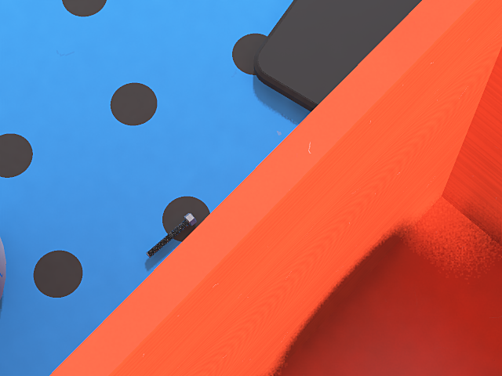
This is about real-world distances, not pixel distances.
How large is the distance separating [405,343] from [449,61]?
0.190 m

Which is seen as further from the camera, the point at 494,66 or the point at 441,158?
the point at 441,158

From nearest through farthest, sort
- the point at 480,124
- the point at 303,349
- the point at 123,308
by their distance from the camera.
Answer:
the point at 123,308, the point at 480,124, the point at 303,349

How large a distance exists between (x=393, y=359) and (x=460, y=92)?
0.498 ft

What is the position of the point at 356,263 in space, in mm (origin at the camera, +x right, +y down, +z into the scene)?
(40, 29, 477)

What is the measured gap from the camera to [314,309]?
47.3 cm

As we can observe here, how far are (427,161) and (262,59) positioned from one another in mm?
133

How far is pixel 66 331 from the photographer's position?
0.520m

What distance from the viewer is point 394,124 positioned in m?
0.352

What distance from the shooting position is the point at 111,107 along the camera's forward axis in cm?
55.4

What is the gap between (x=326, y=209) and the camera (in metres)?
0.359

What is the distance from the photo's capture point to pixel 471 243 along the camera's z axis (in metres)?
0.528

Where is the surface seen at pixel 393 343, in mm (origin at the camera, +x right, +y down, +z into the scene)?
(58, 64, 514)

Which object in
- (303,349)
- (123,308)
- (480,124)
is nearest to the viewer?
(123,308)

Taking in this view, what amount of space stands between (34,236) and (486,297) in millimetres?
192

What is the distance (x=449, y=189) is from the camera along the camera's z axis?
1.717 ft

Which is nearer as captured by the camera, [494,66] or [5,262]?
[494,66]

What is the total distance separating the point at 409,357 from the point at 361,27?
5.86 inches

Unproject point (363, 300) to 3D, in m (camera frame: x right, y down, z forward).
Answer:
(0.047, 0.047, 0.520)

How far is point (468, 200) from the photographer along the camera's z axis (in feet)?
1.694

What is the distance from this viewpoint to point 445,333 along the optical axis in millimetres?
515

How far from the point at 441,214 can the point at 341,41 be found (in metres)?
0.089

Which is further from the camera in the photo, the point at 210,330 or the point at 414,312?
the point at 414,312
